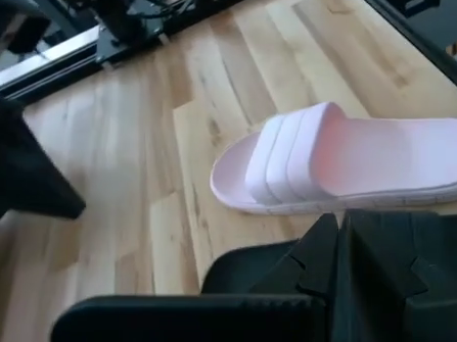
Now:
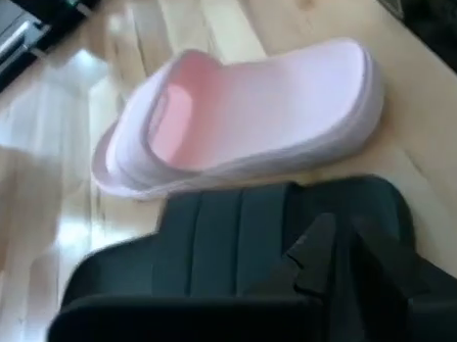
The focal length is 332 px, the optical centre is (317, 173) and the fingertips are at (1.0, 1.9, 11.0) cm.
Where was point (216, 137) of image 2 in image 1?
[345, 172]
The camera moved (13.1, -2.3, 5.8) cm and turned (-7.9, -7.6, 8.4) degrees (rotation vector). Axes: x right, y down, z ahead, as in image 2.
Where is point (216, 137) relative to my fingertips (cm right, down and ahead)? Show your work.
Same point in image 1: (345, 172)
Lens distortion: small
Corrected for the turn = (345, 172) rotated by (7.9, 7.6, -8.4) degrees = (387, 118)
Disparity in x = 387 − 216 = 171 px
Pixels from centre = 387 − 317 = 70 px
Depth = (focal length × move right − pixels from centre × move ahead) ÷ disparity = (332 × 13.1 − 70 × 5.8) ÷ 171 = (4349.2 − 406) ÷ 171 = 3943.2 ÷ 171 = 23.1 cm
Right of the camera = (x − centre x) × depth ÷ focal length = (216 − 317) × 23.1 ÷ 332 = -7.0 cm
Down from the camera = (y − centre y) × depth ÷ focal length = (137 − 173) × 23.1 ÷ 332 = -2.5 cm
From the fingertips = (right, down, depth) − fingertips = (-7.0, -2.5, 23.1) − (1.0, 1.9, 11.0) = (-8.0, -4.4, 12.1) cm
Is that point where the fingertips would close? no
